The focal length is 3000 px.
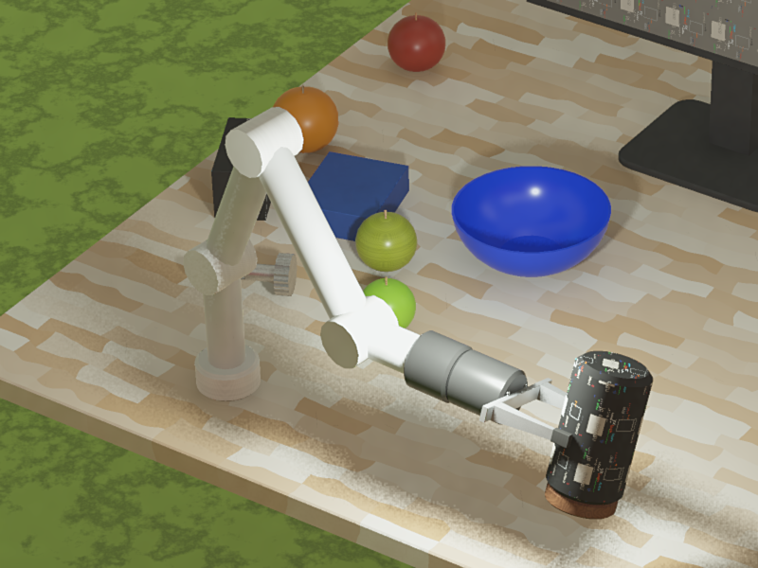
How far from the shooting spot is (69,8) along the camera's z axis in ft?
17.609

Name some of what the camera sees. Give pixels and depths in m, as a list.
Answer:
- box (356, 190): 3.479 m
- bowl (531, 219): 3.463 m

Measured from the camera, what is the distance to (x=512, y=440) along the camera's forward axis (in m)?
3.142

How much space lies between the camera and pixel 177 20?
209.46 inches

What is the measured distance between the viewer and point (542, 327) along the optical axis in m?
3.308

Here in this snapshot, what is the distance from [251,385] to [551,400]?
434mm

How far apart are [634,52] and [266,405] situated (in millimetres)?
849

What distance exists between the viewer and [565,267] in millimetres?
3348

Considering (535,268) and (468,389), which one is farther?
(535,268)

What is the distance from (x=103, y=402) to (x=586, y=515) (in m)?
0.633

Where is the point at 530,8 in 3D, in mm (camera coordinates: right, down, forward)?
(196, -357, 3891)

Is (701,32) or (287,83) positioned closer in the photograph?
(701,32)

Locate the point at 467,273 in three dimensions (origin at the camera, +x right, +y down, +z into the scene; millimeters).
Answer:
(100, -12, 3398)

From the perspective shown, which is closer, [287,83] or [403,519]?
[403,519]

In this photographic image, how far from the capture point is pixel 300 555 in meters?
4.099

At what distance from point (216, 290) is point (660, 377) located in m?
0.493

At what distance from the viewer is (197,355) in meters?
3.228

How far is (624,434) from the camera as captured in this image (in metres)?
2.798
